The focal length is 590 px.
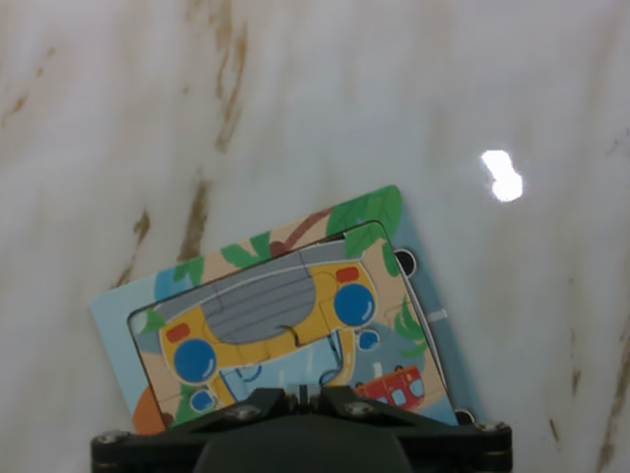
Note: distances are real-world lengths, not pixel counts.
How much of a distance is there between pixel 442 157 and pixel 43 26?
0.616 ft

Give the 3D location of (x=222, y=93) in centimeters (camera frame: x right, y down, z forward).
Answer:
(-4.2, -6.4, 26.7)

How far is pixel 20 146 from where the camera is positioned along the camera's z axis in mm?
262

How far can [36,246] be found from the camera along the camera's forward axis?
262 mm

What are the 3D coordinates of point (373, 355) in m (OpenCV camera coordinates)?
(0.026, 0.053, 0.266)

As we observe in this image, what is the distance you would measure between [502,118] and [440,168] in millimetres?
37

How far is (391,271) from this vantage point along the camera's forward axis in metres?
0.267

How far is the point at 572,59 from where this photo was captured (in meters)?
0.276

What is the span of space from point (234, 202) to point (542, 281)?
14.6cm

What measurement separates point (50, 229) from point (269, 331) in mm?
107

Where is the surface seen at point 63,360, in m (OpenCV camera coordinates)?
(-0.111, 0.055, 0.262)

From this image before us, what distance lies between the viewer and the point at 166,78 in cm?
26.6

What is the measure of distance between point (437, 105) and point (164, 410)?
0.183m

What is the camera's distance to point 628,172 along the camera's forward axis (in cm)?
27.7

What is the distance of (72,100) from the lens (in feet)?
0.864

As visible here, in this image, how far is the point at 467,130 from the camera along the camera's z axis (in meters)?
0.273

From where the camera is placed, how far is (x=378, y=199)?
0.878 feet

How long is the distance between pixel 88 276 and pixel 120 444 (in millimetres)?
166
